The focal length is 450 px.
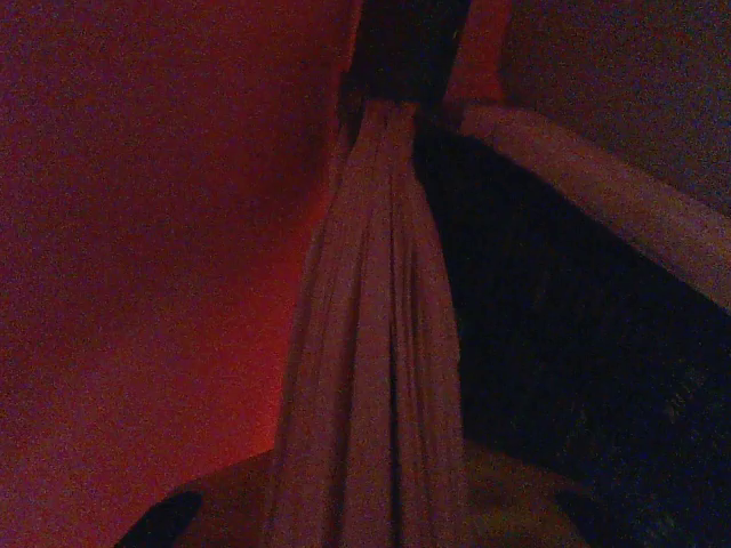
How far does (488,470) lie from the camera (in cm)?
7.0

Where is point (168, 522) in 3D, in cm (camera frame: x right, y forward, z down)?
(-2.5, 5.7, 3.1)

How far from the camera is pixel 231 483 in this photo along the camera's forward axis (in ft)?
0.22

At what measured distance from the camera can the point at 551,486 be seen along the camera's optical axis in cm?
6.4

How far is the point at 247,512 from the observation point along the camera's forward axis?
2.36 inches

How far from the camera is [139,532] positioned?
5.5cm

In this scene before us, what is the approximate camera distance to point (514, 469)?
0.228 feet

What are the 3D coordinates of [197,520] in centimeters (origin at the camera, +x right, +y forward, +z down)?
(-2.2, 5.7, 3.1)

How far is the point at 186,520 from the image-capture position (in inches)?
2.26

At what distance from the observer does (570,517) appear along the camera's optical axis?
0.06 metres

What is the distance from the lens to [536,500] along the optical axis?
0.06 metres
